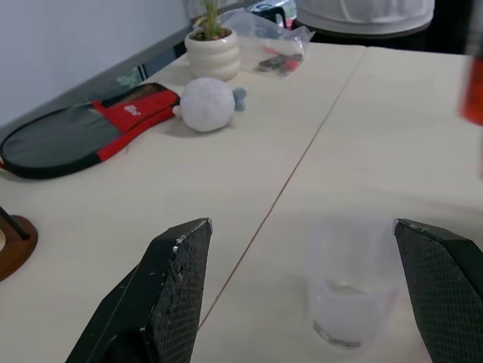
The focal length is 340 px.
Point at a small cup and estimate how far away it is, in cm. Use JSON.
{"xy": [350, 281], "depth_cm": 29.8}
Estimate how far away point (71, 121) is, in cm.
52.0
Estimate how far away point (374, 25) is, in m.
0.837
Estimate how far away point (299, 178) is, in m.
0.409
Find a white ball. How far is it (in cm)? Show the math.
Pixel: (205, 104)
Endpoints: (180, 99), (234, 110)
Apparent size = √((234 − 180)² + (110 − 99)²) = 55 px
True size ≈ 7.8 cm
Distance from the camera = focal length × true size ÷ apparent size = 340 × 7.8 ÷ 55 = 48.2 cm
